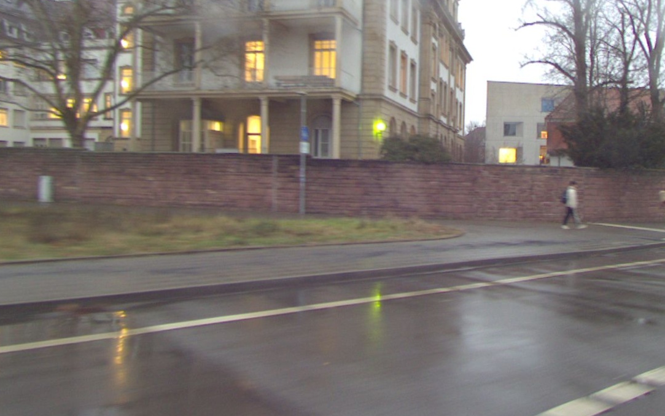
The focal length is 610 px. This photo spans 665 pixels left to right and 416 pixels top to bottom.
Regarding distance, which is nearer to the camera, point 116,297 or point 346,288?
point 116,297

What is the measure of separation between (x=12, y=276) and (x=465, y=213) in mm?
18044

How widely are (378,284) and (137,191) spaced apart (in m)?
19.0

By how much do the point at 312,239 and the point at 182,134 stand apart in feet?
85.4

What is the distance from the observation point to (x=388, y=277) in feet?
35.9

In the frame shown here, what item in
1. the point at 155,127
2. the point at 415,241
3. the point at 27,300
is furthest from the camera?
the point at 155,127

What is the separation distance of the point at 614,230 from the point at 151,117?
101 feet

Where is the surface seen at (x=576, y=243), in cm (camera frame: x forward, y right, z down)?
(1595, 658, 92)

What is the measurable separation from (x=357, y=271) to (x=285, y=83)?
29.0 meters

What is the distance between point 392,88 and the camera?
38992 millimetres

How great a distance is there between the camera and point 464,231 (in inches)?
703

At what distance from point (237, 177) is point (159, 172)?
11.8 ft

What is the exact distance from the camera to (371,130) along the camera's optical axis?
119ft

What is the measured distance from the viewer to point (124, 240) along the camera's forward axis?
1261cm

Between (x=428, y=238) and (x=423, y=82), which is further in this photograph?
(x=423, y=82)

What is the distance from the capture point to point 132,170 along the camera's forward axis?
87.2ft

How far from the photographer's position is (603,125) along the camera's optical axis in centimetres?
2564

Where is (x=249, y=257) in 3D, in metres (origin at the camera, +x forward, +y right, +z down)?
(11.50, -1.51, 0.87)

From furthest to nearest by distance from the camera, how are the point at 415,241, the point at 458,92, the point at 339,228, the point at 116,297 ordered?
the point at 458,92 > the point at 339,228 > the point at 415,241 > the point at 116,297

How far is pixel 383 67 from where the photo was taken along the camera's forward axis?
3627 cm

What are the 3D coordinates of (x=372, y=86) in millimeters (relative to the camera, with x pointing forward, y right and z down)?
(36134, 2421, -6972)

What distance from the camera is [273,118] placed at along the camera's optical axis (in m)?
38.4
